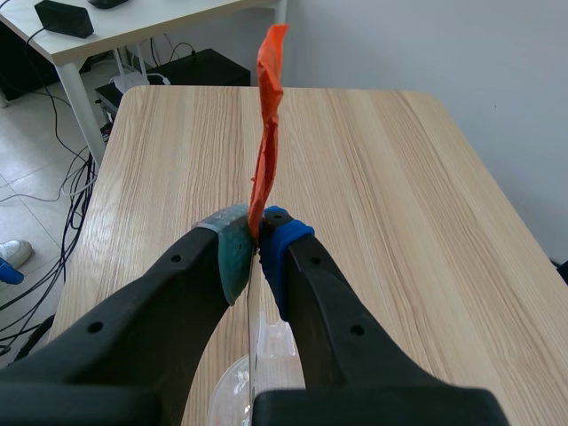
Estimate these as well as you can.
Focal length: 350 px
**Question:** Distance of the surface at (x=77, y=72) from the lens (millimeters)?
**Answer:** 742 millimeters.

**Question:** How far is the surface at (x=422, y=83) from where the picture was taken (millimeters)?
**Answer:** 977 millimeters.

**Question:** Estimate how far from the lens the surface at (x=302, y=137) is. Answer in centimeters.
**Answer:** 58.3 centimeters.

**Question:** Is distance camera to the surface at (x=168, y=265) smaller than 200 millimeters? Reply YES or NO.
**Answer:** YES.

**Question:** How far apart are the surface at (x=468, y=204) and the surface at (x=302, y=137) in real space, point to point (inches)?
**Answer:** 11.0 inches.

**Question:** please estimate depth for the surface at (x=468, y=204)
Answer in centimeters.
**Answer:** 51.4 centimeters.

